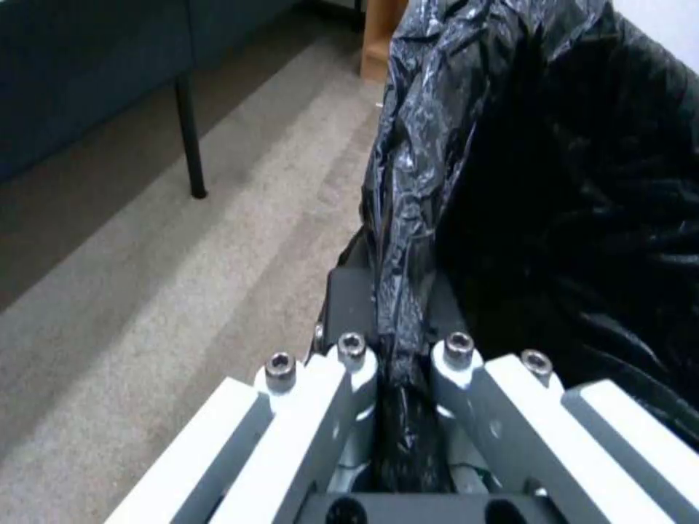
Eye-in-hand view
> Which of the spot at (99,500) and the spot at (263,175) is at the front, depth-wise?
The spot at (99,500), by the look of it.
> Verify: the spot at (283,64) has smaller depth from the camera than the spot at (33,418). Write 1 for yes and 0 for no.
0
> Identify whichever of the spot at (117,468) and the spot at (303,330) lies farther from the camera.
I think the spot at (303,330).
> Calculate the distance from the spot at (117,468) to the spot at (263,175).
Close to 48.2cm.
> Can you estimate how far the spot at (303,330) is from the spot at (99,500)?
It's about 27.5cm.
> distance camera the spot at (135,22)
It's 44.1cm away.
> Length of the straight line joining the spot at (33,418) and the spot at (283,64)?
Approximately 93.3cm.
